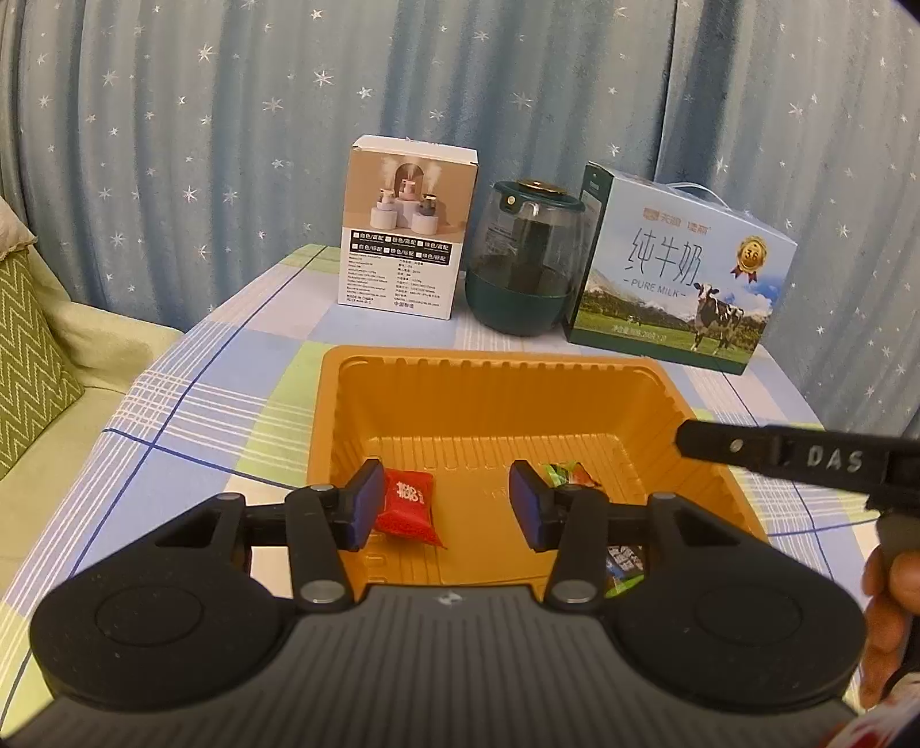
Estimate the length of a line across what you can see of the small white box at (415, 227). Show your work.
Actual size ≈ 13.2 cm
Endpoints: (343, 217), (465, 234)
Apparent size = √((465 - 343)² + (234 - 217)²) = 123 px
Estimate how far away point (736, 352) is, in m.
0.485
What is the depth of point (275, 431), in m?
0.312
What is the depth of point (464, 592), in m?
0.061
